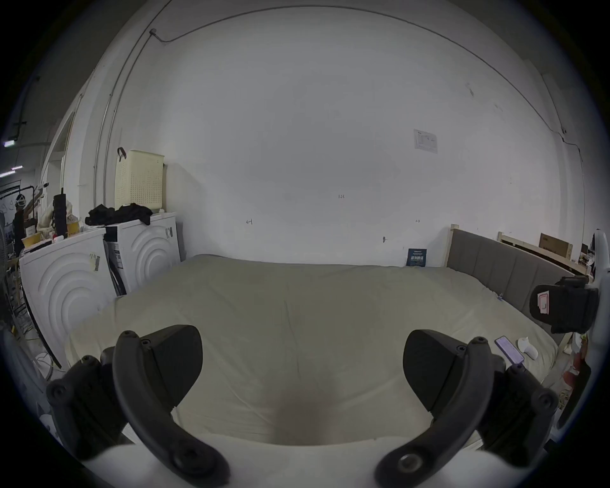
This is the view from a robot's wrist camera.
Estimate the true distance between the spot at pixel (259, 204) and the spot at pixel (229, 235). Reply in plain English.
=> Going straight from the spot at pixel (259, 204) to the spot at pixel (229, 235) covers 33.3cm.
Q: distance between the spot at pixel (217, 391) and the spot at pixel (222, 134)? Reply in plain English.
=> Measured point to point, the spot at pixel (217, 391) and the spot at pixel (222, 134) are 149.2cm apart.
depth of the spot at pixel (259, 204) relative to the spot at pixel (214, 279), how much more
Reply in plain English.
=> In this image, the spot at pixel (259, 204) is behind the spot at pixel (214, 279) by roughly 33.8cm.
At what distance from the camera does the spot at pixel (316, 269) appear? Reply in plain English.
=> Looking through the camera, the spot at pixel (316, 269) is about 110.1cm away.
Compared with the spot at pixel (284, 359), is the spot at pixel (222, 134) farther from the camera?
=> yes
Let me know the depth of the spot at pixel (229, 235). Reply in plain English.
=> From the lens, the spot at pixel (229, 235) is about 128.3cm away.
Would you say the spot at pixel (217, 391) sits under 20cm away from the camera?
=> no
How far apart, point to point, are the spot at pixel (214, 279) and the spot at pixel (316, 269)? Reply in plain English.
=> The real-world distance between the spot at pixel (214, 279) and the spot at pixel (316, 269) is approximately 59.6cm.
